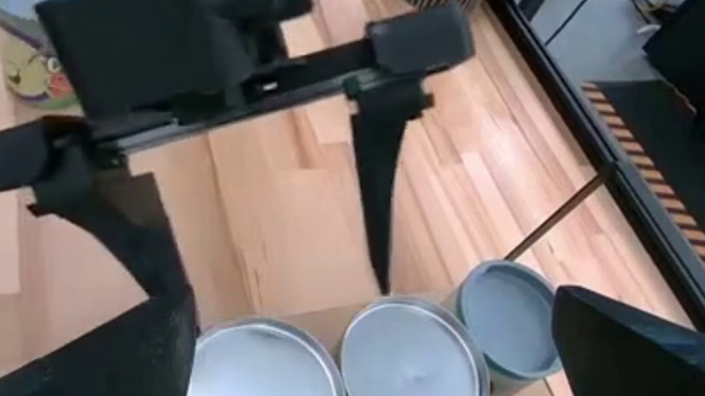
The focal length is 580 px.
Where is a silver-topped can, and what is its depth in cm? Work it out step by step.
Location: (501, 302)
Opposite edges: (482, 263), (538, 378)
Size in the image = sqrt((538 - 482)^2 + (378 - 263)^2) = 128 px
Real size ≈ 6.3 cm
Distance from the camera = focal length * real size / size in the image = 580 * 6.3 / 128 = 28.5 cm
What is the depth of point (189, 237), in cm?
41.0
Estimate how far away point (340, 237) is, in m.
0.449
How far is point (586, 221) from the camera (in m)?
0.548
